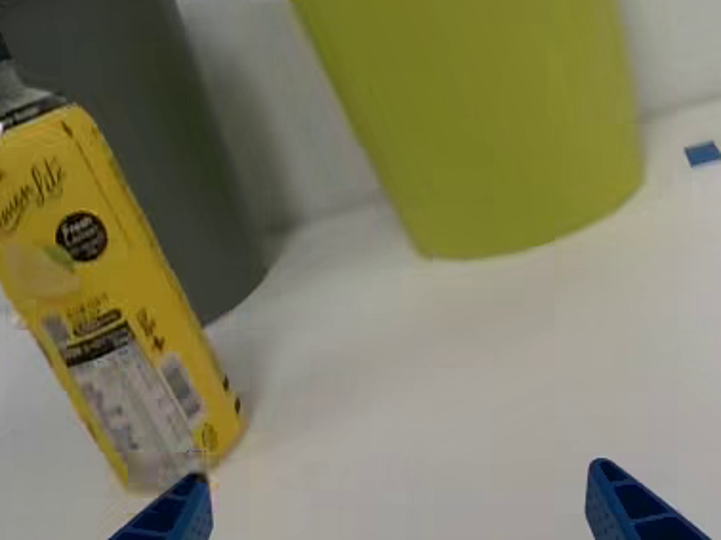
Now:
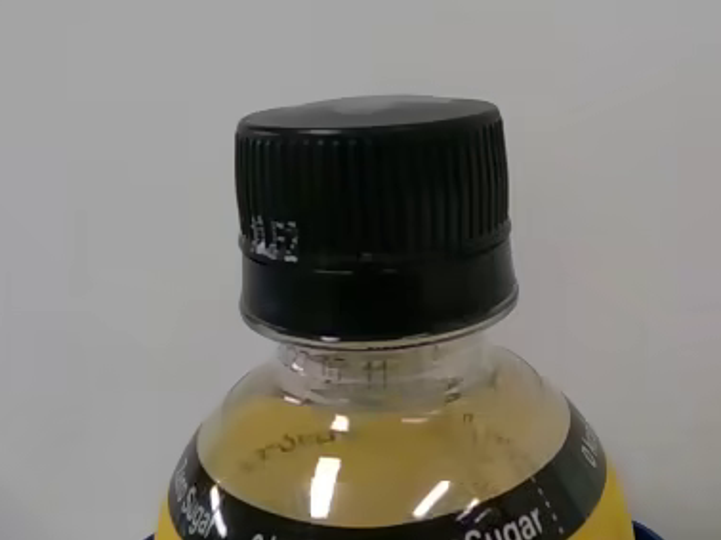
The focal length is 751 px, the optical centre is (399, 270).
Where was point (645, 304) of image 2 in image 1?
out of view
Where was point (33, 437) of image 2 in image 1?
out of view
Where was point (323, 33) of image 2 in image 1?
out of view
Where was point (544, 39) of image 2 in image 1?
out of view
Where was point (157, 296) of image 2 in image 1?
out of view
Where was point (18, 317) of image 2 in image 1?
out of view
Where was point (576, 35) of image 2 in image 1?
out of view
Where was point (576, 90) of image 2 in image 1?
out of view
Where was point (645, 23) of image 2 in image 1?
out of view
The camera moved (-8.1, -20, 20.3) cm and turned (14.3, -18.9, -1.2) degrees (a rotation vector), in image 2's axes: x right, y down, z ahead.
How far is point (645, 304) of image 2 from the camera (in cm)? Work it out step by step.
In image 1: out of view, so can't triangulate
Estimated depth ~ 38.6 cm
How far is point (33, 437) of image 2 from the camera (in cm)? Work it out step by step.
In image 1: out of view, so can't triangulate
Estimated depth ~ 61.5 cm
